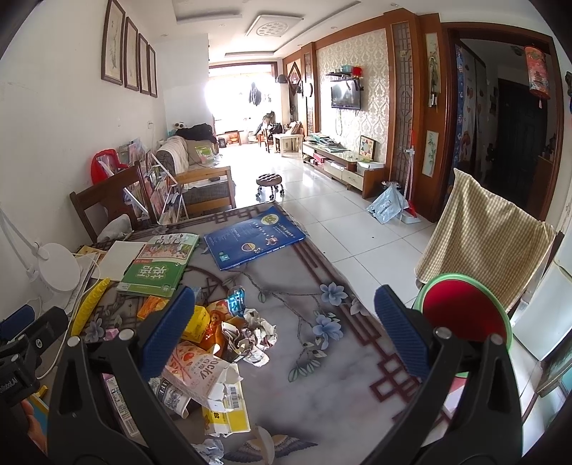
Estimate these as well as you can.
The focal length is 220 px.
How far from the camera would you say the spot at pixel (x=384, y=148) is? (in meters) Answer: The spot at pixel (x=384, y=148) lies at roughly 2.47 meters from the camera.
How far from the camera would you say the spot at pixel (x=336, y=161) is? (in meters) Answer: The spot at pixel (x=336, y=161) lies at roughly 3.00 meters from the camera.
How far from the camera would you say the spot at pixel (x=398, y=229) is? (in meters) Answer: The spot at pixel (x=398, y=229) lies at roughly 1.96 meters from the camera.
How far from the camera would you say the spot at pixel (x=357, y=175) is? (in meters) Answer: The spot at pixel (x=357, y=175) lies at roughly 2.58 meters from the camera.
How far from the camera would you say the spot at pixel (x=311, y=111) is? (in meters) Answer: The spot at pixel (x=311, y=111) lies at roughly 3.81 meters from the camera.
